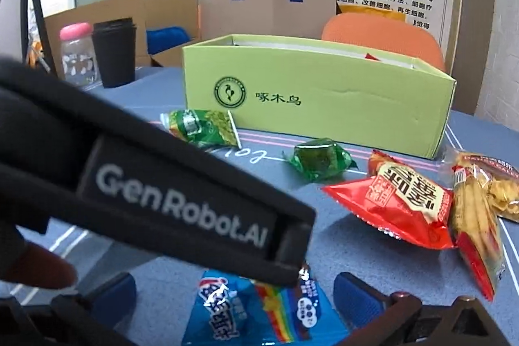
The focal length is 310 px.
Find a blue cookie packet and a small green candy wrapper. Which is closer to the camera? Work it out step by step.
Blue cookie packet: pixel (240, 318), depth ≈ 11.8 cm
Small green candy wrapper: pixel (320, 159), depth ≈ 22.3 cm
Comparison: 11.8 < 22.3
Answer: blue cookie packet
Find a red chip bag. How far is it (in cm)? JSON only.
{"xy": [395, 200], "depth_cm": 15.5}
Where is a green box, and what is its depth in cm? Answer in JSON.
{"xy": [295, 86], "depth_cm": 27.9}
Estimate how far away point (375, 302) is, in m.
0.094
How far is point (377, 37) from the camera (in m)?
0.645
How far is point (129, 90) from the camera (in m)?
0.468
